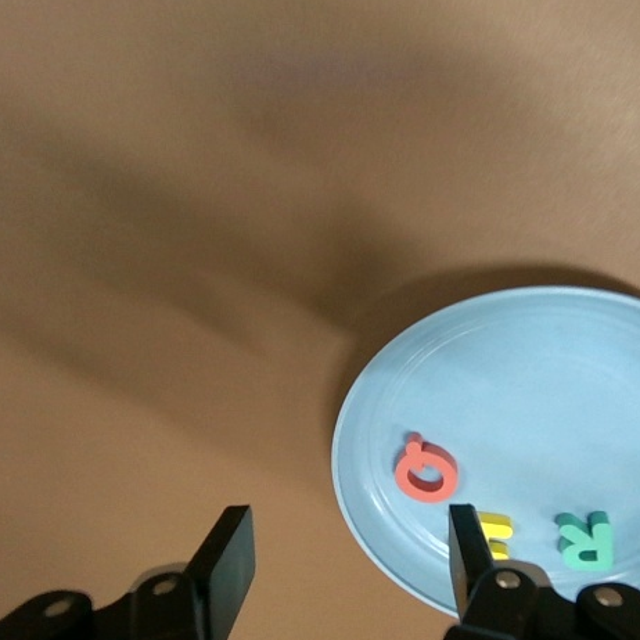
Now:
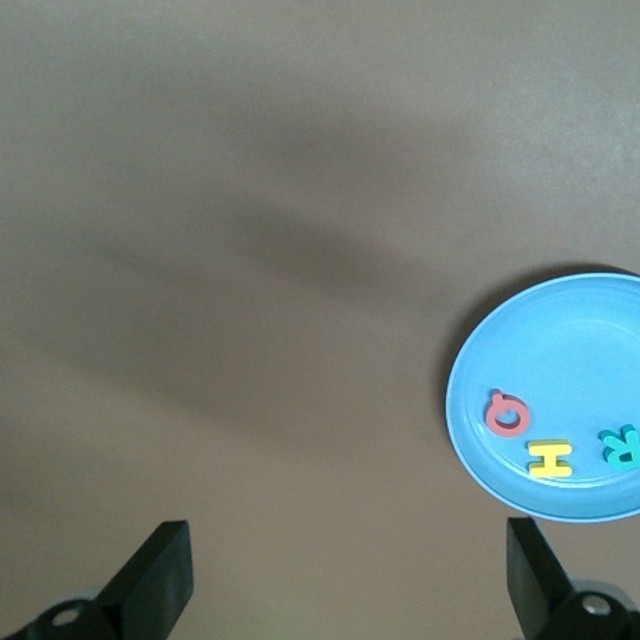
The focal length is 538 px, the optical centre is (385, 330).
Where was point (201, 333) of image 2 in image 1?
[0, 288]
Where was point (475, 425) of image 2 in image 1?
[379, 478]
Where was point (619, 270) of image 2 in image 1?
[627, 288]
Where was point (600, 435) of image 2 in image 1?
[557, 519]
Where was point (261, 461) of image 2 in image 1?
[89, 475]
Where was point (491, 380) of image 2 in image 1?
[409, 419]
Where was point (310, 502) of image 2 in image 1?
[156, 535]
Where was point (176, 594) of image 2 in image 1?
on the gripper
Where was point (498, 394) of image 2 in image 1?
[415, 441]
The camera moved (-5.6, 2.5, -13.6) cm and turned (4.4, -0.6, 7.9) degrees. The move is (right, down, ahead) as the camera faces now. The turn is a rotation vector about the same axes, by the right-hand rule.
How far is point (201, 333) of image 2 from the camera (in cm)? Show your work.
In image 1: (0, 288)
Lens distortion: small
Corrected for the turn = (0, 288) rotated by (-4.4, 0.6, -7.9) degrees = (9, 382)
Disparity in x = 9 - 201 = -192 px
Pixels from centre = 9 - 385 = -376 px
Depth = (focal length × move right - pixels from centre × move ahead) / disparity = (538 × (-5.6) - (-376) × (-13.6)) / (-192) = (-3012.8 - 5113.6) / (-192) = -8126.4 / (-192) = 42.3 cm
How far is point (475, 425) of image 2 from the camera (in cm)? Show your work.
In image 1: (379, 478)
Lens distortion: small
Corrected for the turn = (379, 478) rotated by (-4.4, 0.6, -7.9) degrees = (408, 522)
Disparity in y = 522 - 425 = 97 px
Pixels from centre = 522 - 330 = 192 px
Depth = (focal length × move down - pixels from centre × move ahead) / disparity = (538 × 2.5 - 192 × (-13.6)) / 97 = (1345 - (-2611.2)) / 97 = 3956.2 / 97 = 40.8 cm
